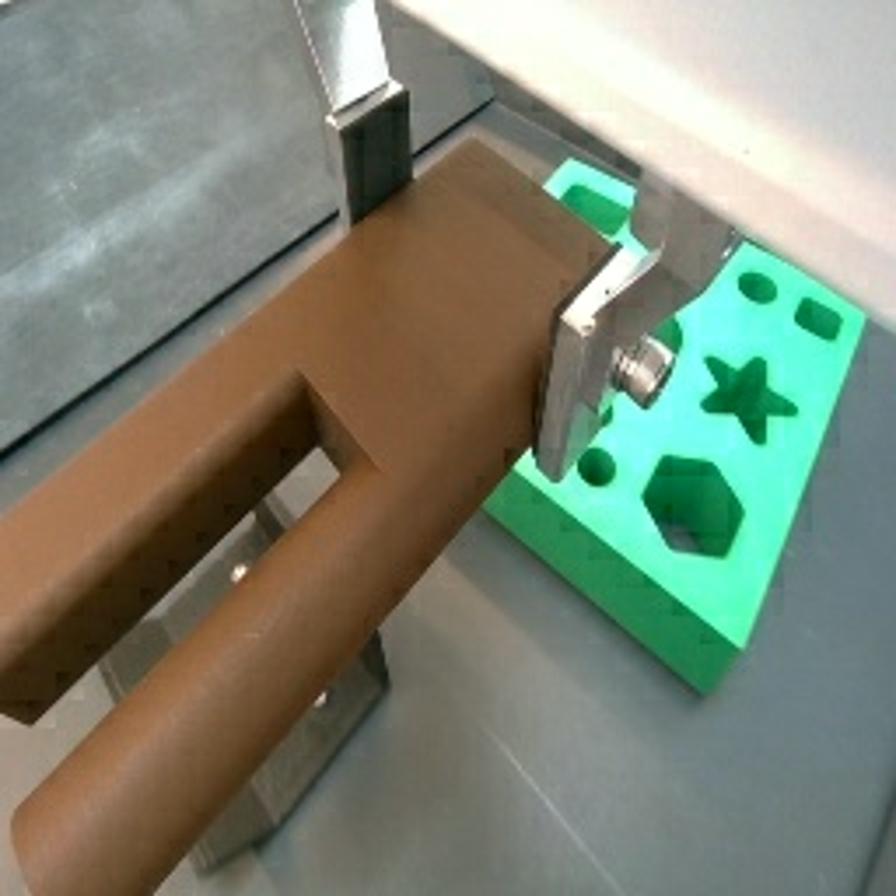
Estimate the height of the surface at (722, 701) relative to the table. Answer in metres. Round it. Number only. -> 0.00
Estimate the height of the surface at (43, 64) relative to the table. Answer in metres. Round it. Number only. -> 0.12
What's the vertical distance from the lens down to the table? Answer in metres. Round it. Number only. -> 0.30
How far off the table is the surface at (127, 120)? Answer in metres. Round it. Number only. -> 0.09
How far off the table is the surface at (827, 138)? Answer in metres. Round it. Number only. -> 0.27
